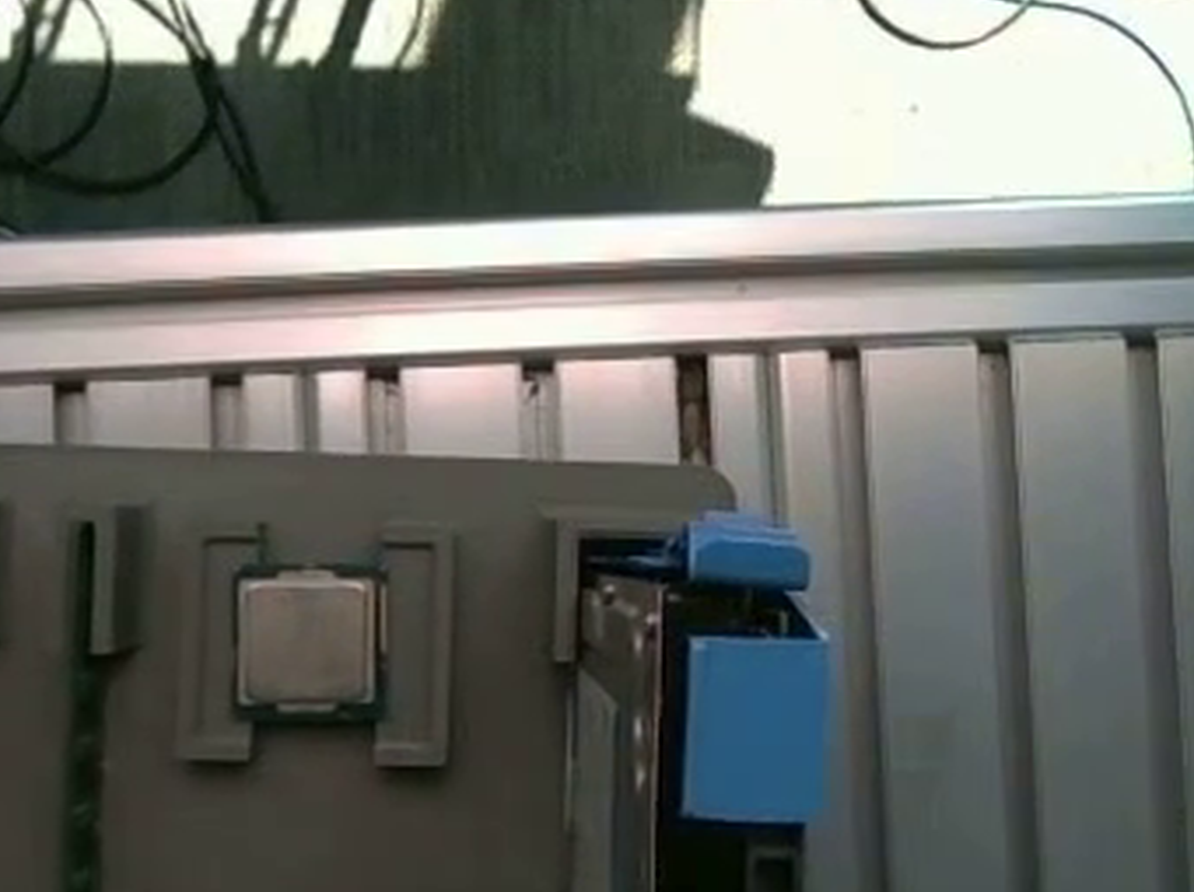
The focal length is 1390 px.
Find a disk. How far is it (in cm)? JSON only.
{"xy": [723, 785], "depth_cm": 19.6}
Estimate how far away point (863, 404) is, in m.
0.36
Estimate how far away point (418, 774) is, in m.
0.34
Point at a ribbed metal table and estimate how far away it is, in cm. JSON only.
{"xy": [1188, 680], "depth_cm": 36.1}
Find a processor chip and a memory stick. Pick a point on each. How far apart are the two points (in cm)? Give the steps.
Processor chip: pixel (306, 641), depth ≈ 33.3 cm
Memory stick: pixel (85, 799), depth ≈ 32.8 cm
Gap in the image plane ≈ 6.4 cm
Depth gap = 33.3 − 32.8 = 0.5 cm
Distance = √(gap in the image plane² + depth gap²) = √(6.4² + 0.5²) = 6.4 cm
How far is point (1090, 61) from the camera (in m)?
1.23
